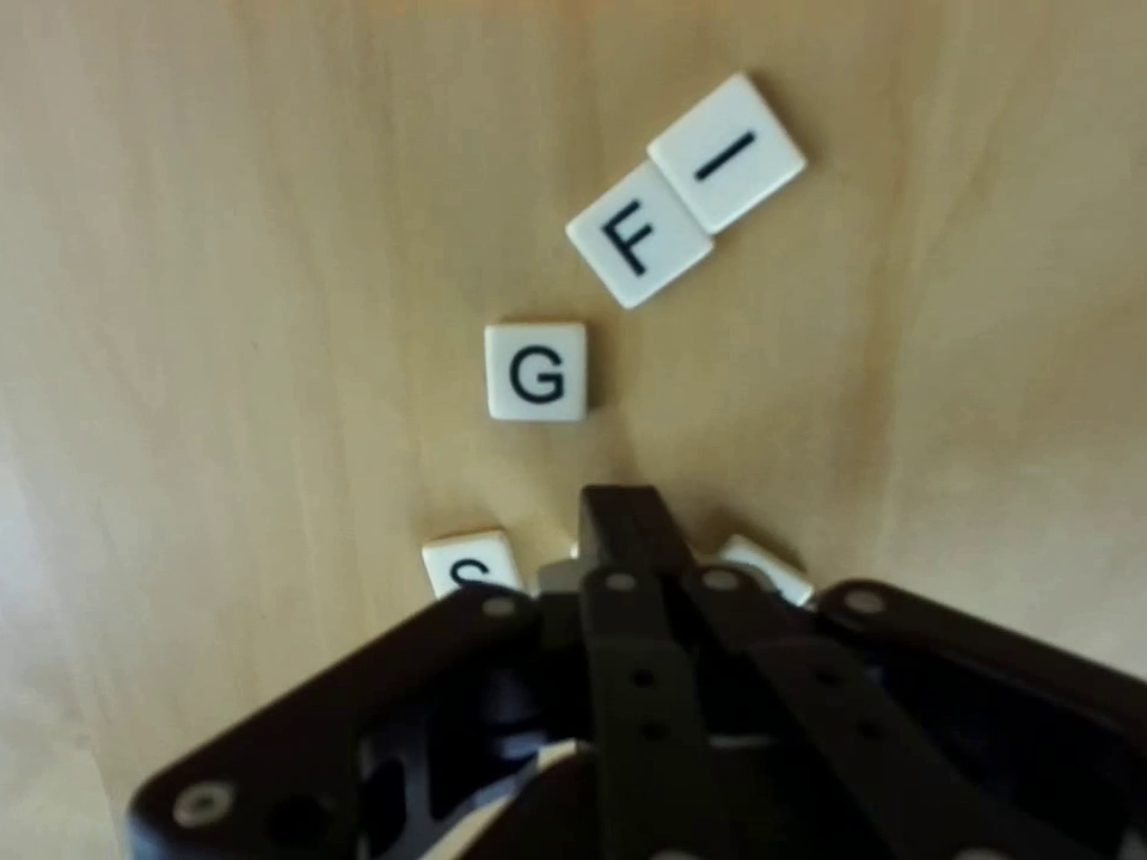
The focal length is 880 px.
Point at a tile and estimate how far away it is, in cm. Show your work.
Position in the image: (725, 153)
Opposite edges: (691, 108), (760, 200)
Span in pixels = √((760 - 691)² + (200 - 108)²) = 115 px
Physical span ≈ 1.8 cm
Depth = focal length × physical span / span in pixels = 880 × 1.8 / 115 = 13.8 cm
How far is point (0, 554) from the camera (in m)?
0.221
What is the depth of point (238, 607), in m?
0.208
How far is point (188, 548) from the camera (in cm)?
20.5
